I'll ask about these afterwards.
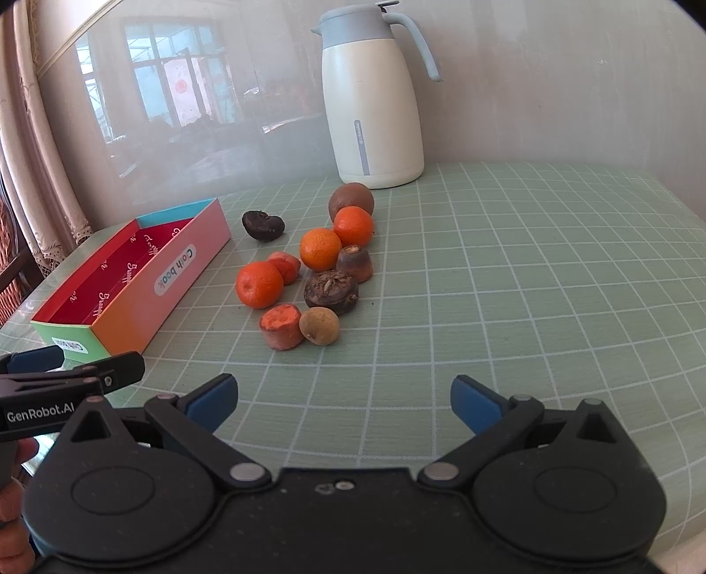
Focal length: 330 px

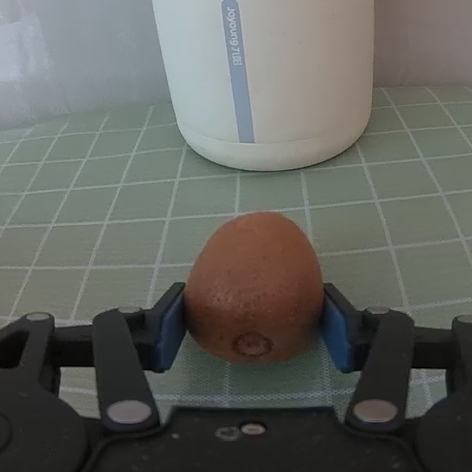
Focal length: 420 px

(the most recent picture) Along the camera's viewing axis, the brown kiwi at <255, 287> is 110 mm out.
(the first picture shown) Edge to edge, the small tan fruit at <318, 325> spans 26 mm.
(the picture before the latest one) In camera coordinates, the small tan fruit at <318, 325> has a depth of 210 mm.
